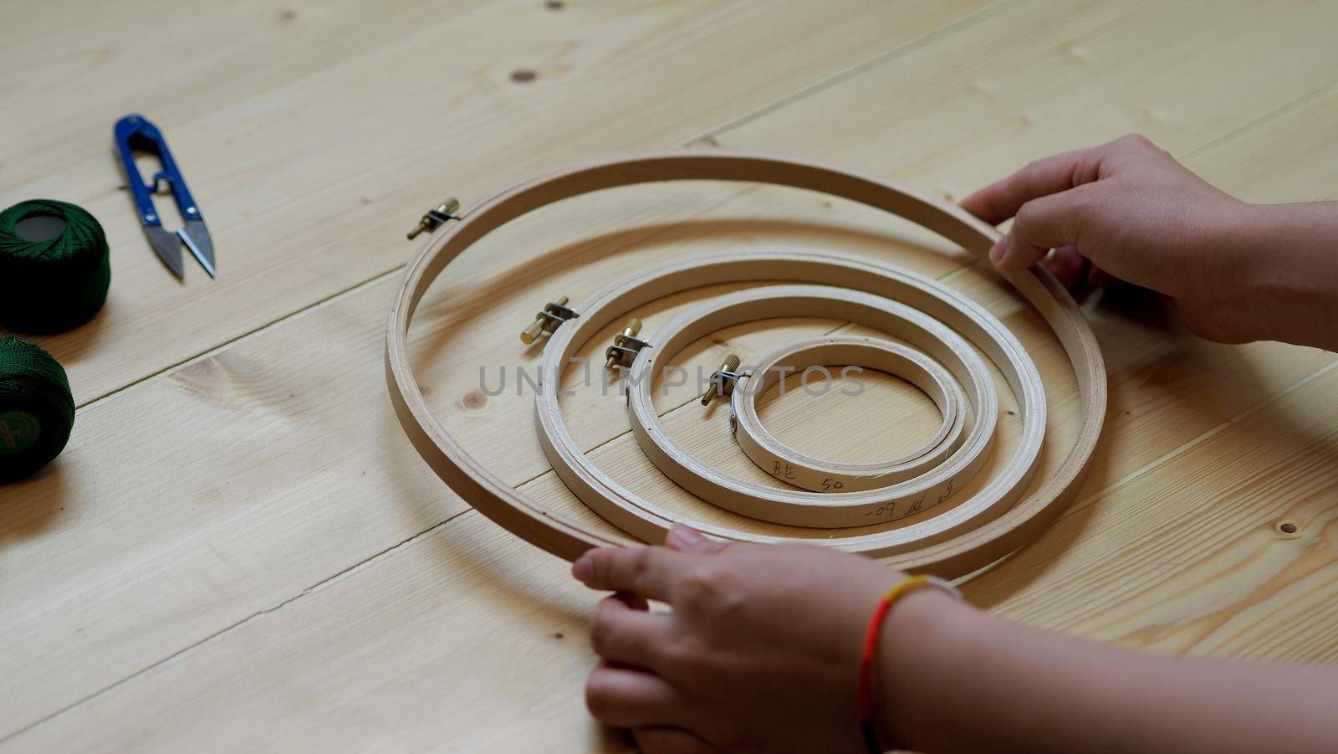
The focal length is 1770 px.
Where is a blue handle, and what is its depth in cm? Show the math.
Pixel: (169, 173)
Opposite edges: (125, 117), (184, 218)
Apparent size = sqrt((184 - 125)^2 + (218 - 117)^2) = 117 px
Real size ≈ 4.5 cm
Depth = focal length * real size / apparent size = 1770 * 4.5 / 117 = 68.1 cm
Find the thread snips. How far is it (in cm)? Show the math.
Pixel: (146, 191)
Opposite edges: (126, 115), (211, 276)
Apparent size = sqrt((211 - 126)^2 + (276 - 115)^2) = 182 px
Real size ≈ 6.8 cm
Depth = focal length * real size / apparent size = 1770 * 6.8 / 182 = 66.1 cm
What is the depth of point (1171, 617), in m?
0.544
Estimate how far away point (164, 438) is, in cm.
59.0
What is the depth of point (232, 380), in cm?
60.9
